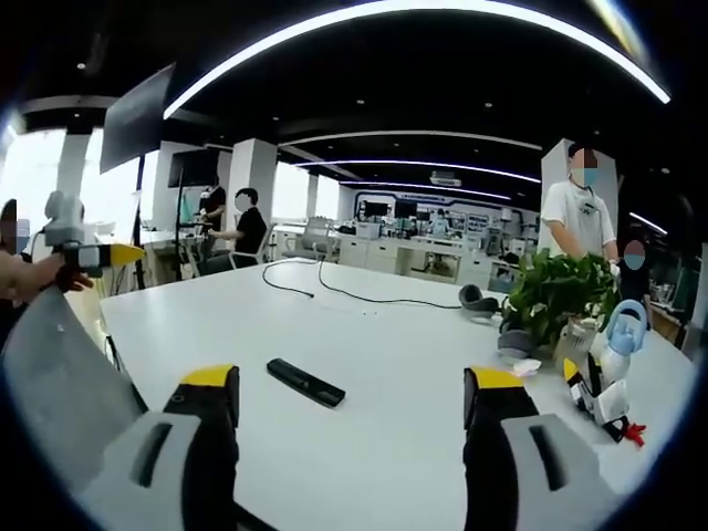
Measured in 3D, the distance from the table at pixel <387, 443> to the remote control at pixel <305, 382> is 16.5 cm.
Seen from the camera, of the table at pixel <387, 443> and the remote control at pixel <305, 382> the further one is the remote control.
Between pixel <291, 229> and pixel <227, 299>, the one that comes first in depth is pixel <227, 299>.
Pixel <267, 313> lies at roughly 60.8 cm from the camera.
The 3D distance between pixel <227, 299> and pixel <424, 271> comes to 444.4 cm.
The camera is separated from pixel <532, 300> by 46.1 cm.
